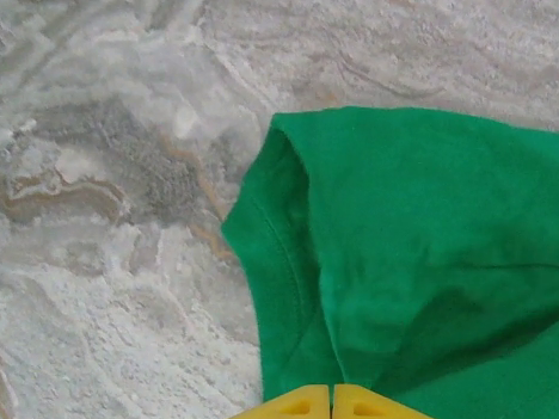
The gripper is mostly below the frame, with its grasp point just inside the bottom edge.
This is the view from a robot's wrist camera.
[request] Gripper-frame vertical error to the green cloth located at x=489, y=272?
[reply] 1.1 inches down.
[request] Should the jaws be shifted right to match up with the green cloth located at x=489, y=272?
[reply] Yes.
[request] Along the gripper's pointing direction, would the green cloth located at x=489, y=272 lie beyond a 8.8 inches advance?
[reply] No.
